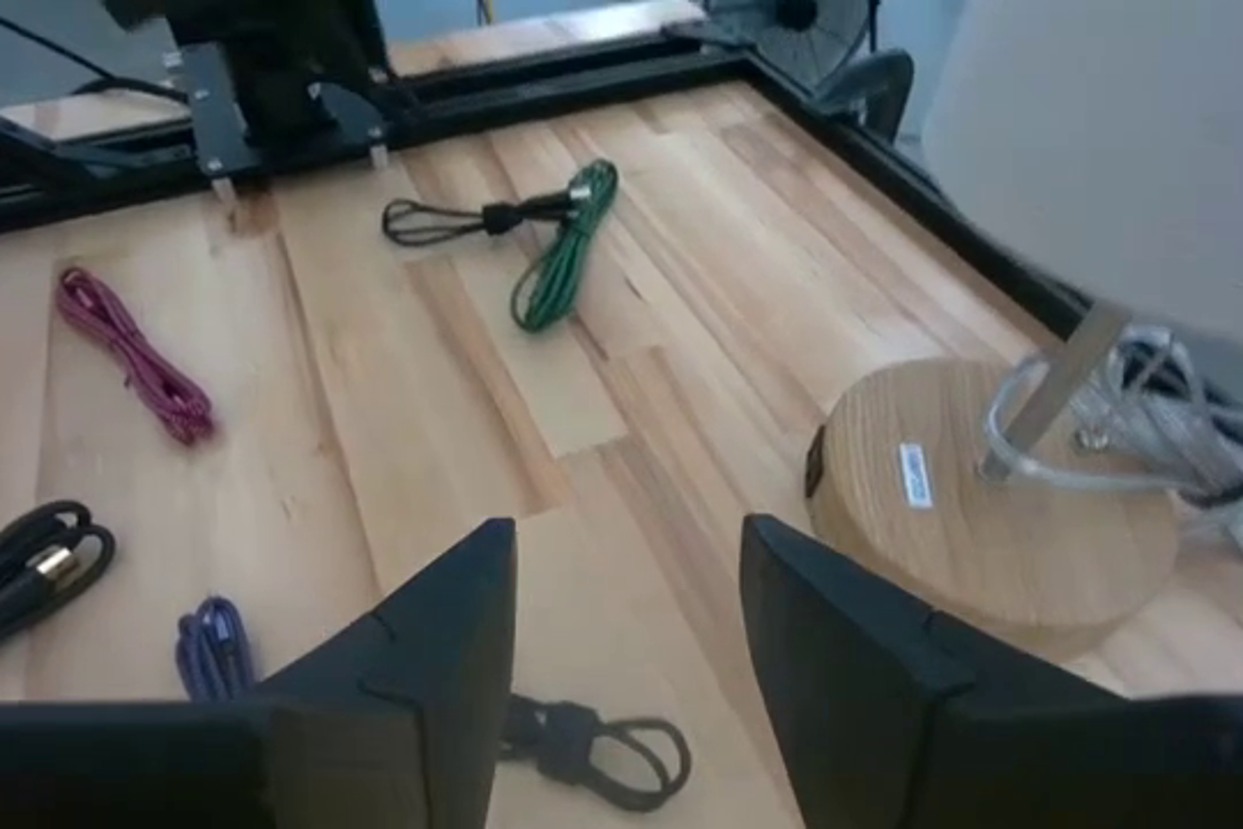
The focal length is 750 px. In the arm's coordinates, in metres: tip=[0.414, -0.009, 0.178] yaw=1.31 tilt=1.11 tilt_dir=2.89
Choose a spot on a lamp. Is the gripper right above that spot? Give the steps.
Lamp: pixel (1115, 134)
Where the gripper would land: below the image
Offset right in the image: about 0.109 m
Offset up in the image: about 0.094 m
Image right, in the arm's axes = (cos(yaw), sin(yaw)) = (cos(1.31), sin(1.31)) = (0.258, 0.966)
Image up, in the arm's axes = (-sin(yaw), cos(yaw)) = (-0.966, 0.258)
Move = offset right * image right + offset up * image up = 0.109 * (0.258, 0.966) + 0.094 * (-0.966, 0.258) = (-0.063, 0.130) m
Target = tip + move = (0.414, -0.009) + (-0.063, 0.130) = (0.351, 0.121) m
Distance to move = sqrt((-0.063)^2 + 0.130^2) = 0.144 m
Lined up (within 0.02 m)? 0.144 >= 0.02, so no
